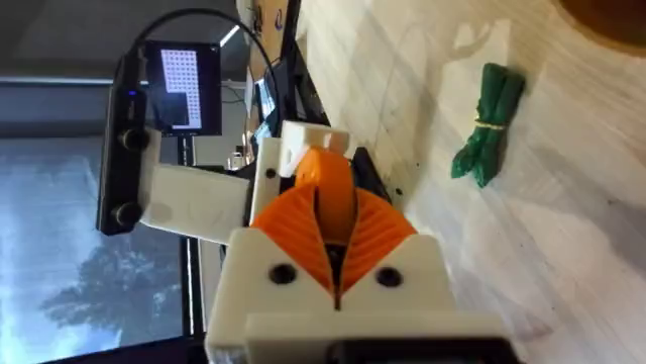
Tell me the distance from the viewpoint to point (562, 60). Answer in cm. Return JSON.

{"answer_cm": 25}

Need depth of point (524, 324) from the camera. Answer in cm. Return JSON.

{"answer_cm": 29}

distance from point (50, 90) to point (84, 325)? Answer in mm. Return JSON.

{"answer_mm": 1419}

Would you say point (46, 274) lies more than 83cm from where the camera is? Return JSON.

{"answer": true}

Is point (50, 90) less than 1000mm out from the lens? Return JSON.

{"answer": false}

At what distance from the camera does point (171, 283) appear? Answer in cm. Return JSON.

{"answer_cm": 216}

